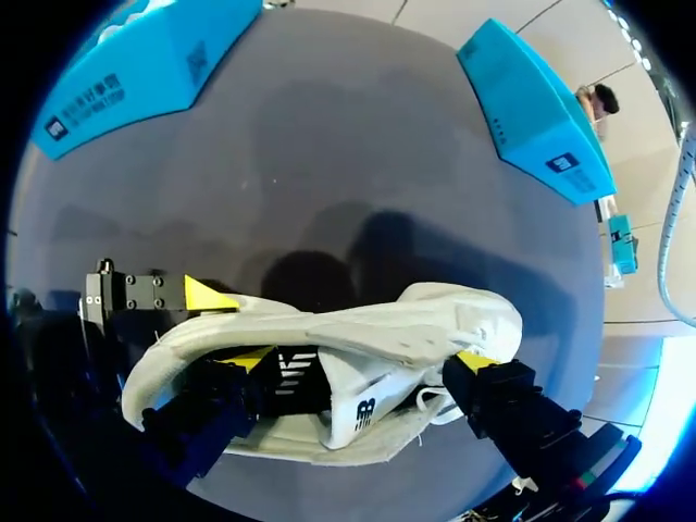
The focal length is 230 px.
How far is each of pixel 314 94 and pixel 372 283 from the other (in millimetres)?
209

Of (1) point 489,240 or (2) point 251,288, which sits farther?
(1) point 489,240

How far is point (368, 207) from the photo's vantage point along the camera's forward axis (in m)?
0.196

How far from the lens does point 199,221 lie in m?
0.150

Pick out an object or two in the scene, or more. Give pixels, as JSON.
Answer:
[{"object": "tongue", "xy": [353, 408]}]

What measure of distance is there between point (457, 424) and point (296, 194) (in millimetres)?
298

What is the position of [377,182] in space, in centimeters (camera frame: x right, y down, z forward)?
(1.3, -7.9, 20.2)

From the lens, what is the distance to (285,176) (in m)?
0.176

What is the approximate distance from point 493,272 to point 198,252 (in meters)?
0.298

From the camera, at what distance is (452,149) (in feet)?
0.786

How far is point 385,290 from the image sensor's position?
0.194m

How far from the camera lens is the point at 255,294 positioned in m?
0.161

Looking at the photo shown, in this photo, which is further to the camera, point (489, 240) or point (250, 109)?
point (489, 240)

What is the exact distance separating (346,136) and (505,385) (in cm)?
22.7

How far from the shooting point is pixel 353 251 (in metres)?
0.189

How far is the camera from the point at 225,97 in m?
0.160

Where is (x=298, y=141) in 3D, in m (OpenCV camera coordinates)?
(-0.060, -0.115, 0.182)

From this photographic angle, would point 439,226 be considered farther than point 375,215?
Yes
